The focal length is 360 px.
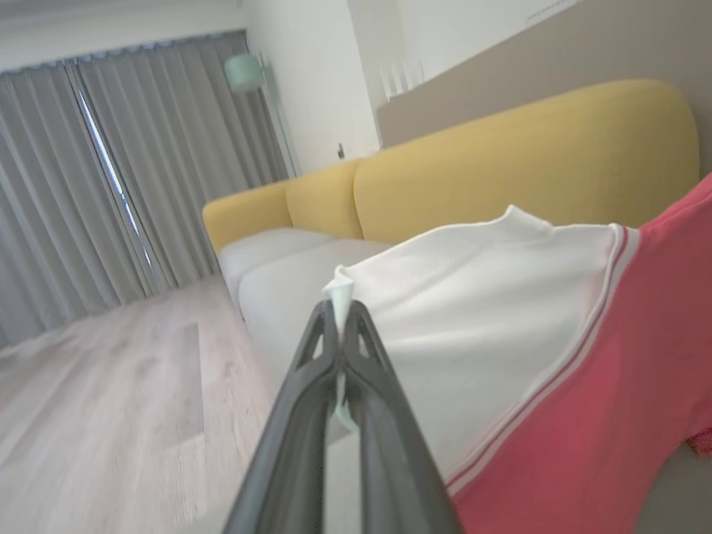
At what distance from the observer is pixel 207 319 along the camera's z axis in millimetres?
2146

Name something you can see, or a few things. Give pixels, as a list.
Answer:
- white sleeve (479, 311)

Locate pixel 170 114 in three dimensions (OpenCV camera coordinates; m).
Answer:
(-1.623, -1.336, 3.110)

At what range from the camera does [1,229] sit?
2709 mm

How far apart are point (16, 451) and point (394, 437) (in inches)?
71.44

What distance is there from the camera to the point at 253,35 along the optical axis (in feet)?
10.233

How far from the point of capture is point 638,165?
66.3 centimetres

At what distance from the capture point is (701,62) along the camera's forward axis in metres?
0.722

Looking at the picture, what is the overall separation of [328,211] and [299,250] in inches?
17.47

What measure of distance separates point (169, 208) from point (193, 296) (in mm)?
940

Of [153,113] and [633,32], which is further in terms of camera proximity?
[153,113]

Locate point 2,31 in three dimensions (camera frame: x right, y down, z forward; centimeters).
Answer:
(-266.1, -179.0, 251.0)

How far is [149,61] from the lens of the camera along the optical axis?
299.6cm

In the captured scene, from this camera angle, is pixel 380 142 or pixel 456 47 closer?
pixel 456 47

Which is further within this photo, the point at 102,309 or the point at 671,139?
the point at 102,309

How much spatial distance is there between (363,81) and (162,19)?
2300mm

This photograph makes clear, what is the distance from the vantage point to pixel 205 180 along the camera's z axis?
329.4 cm

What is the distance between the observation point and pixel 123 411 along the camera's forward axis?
130.0 cm
